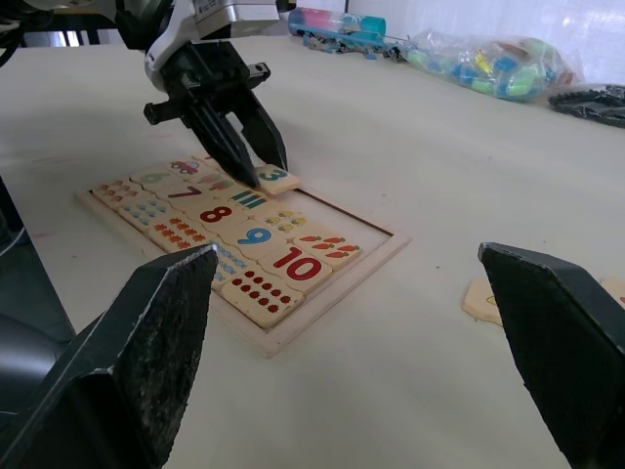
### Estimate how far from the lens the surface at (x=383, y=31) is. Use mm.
840 mm

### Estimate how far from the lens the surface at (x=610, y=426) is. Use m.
0.061 m

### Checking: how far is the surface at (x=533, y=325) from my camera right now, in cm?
7.8 cm

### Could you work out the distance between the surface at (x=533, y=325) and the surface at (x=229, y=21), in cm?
22.6 cm

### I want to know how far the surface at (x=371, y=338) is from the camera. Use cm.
18.3 cm

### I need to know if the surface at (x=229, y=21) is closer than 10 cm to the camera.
nope

